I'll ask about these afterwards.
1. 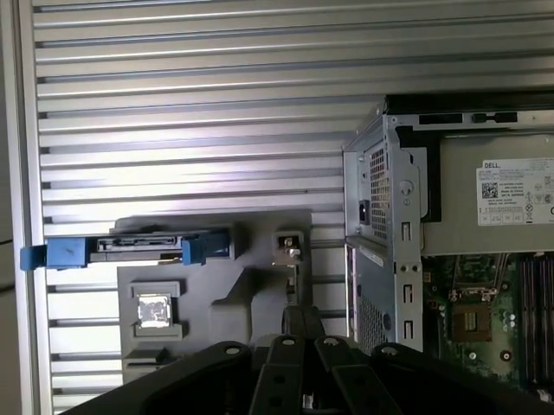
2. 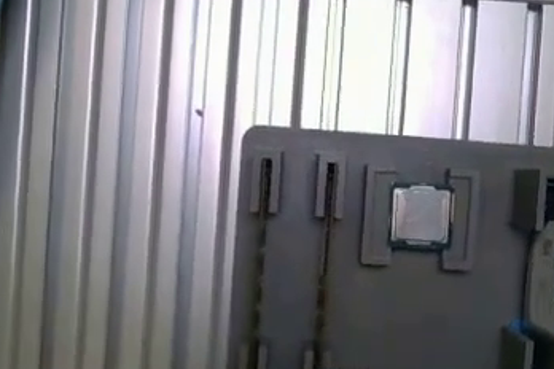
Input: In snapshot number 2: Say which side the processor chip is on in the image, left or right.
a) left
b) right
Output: b) right
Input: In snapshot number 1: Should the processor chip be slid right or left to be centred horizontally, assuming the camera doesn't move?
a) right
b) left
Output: a) right
